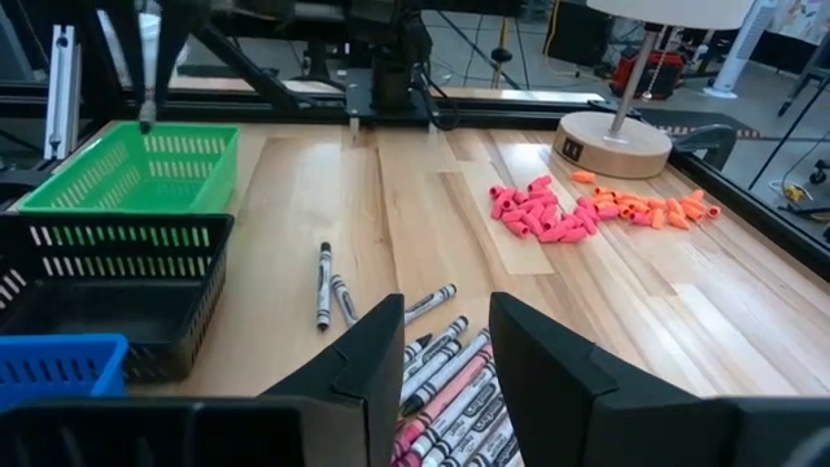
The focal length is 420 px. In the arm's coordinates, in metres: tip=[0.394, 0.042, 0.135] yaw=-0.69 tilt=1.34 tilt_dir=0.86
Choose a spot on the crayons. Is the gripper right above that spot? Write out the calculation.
Crayons: pixel (448, 376)
Where the gripper would land: below the picture
Error right in the picture ≈ 0.023 m
Error up in the picture ≈ 0.085 m
Picture right, in the arm's axes = (cos(yaw), sin(yaw)) = (cos(-0.69), sin(-0.69)) = (0.771, -0.637)
Picture up, in the arm's axes = (-sin(yaw), cos(yaw)) = (0.637, 0.771)
Move = error right * picture right + error up * picture up = 0.023 * (0.771, -0.637) + 0.085 * (0.637, 0.771) = (0.072, 0.051) m
New position = tip + move = (0.394, 0.042) + (0.072, 0.051) = (0.466, 0.093) m
Length of the move = sqrt(0.072^2 + 0.051^2) = 0.088 m
Lined up (within 0.02 m)? 0.088 >= 0.02, so no
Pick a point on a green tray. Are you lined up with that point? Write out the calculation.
Green tray: pixel (130, 169)
Where the gripper would land: below the picture
Error right in the picture ≈ -0.266 m
Error up in the picture ≈ 0.280 m
Picture right, in the arm's axes = (cos(yaw), sin(yaw)) = (cos(-0.69), sin(-0.69)) = (0.771, -0.637)
Picture up, in the arm's axes = (-sin(yaw), cos(yaw)) = (0.637, 0.771)
Move = error right * picture right + error up * picture up = -0.266 * (0.771, -0.637) + 0.280 * (0.637, 0.771) = (-0.027, 0.385) m
New position = tip + move = (0.394, 0.042) + (-0.027, 0.385) = (0.367, 0.427) m
Length of the move = sqrt((-0.027)^2 + 0.385^2) = 0.386 m
Lined up (within 0.02 m)? 0.386 >= 0.02, so no
